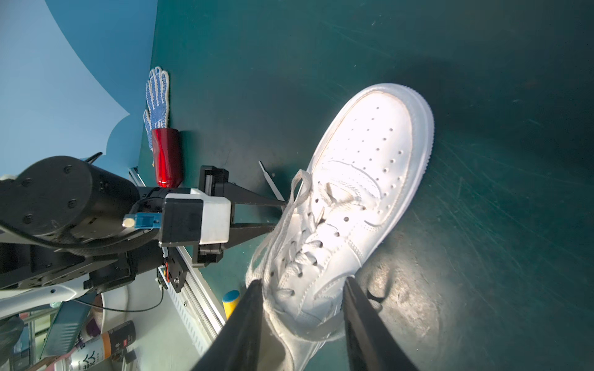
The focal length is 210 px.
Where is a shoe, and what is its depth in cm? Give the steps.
Pixel: (359, 181)
Edge pixels: (276, 337), (403, 86)
Apparent size = √((403 - 276)² + (337 - 86)²) = 281 px
True size ≈ 19.4 cm
Depth = focal length × true size / apparent size = 210 × 19.4 / 281 = 14.5 cm
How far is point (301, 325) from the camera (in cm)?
14.8
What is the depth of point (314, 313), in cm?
15.1
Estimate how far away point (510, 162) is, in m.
0.15
